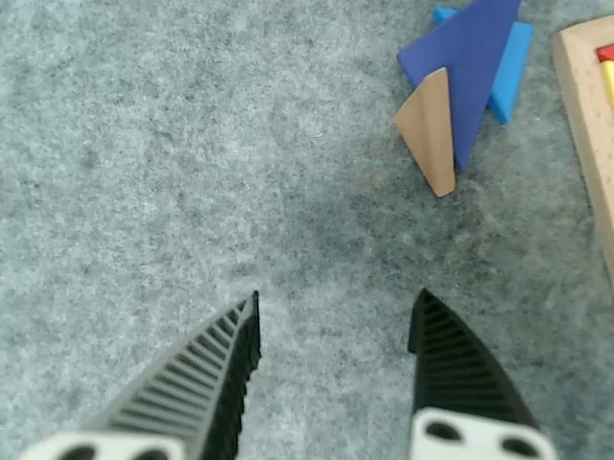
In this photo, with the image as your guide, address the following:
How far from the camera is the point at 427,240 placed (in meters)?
0.156

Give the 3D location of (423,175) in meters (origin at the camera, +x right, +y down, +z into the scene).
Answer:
(0.045, -0.018, 0.156)

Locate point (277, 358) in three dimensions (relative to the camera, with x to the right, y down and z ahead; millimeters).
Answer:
(-7, 49, 160)

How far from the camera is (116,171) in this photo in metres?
0.157

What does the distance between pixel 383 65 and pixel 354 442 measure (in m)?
0.136

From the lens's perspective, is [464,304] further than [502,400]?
Yes

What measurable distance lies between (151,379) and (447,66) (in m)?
0.125

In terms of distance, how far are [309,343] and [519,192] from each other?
0.093 m

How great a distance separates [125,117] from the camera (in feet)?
0.512

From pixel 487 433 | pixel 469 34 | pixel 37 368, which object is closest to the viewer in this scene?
pixel 487 433

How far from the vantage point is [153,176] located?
0.156m

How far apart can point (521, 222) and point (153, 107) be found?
0.449 feet

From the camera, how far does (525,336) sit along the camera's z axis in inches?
6.20

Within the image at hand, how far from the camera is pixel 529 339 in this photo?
0.158 metres

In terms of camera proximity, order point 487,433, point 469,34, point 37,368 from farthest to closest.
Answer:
point 37,368 → point 469,34 → point 487,433

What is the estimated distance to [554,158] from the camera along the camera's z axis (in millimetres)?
156

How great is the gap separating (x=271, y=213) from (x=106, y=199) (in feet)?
0.195

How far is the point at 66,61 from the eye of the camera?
156mm

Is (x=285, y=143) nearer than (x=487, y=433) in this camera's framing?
No

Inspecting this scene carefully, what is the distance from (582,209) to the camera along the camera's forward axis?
6.18 inches

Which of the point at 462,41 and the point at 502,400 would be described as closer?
the point at 502,400

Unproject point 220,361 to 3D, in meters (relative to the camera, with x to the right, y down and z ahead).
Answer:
(-0.016, 0.029, 0.094)

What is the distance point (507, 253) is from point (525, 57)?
6.8 cm
